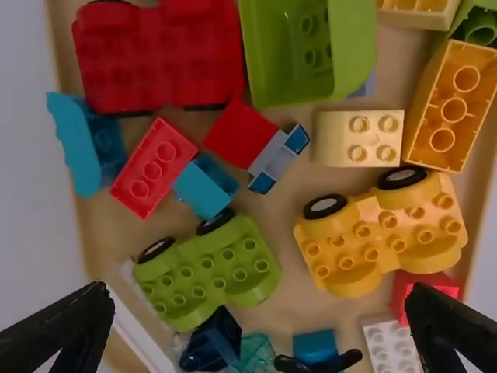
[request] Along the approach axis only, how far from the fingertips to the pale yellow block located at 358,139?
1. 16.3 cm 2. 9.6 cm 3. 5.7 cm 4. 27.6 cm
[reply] 2. 9.6 cm
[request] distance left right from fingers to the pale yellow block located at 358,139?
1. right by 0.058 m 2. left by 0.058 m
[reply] 1. right by 0.058 m
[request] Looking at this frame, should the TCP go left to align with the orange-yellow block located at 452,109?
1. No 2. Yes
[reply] 1. No
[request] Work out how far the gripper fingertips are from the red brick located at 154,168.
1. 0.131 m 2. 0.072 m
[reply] 1. 0.131 m
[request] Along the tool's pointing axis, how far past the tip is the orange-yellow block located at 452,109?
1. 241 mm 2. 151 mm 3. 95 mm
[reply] 3. 95 mm
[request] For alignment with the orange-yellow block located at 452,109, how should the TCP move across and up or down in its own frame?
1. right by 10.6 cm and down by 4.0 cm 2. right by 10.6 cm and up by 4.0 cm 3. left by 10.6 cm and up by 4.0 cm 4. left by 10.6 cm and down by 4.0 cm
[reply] 2. right by 10.6 cm and up by 4.0 cm
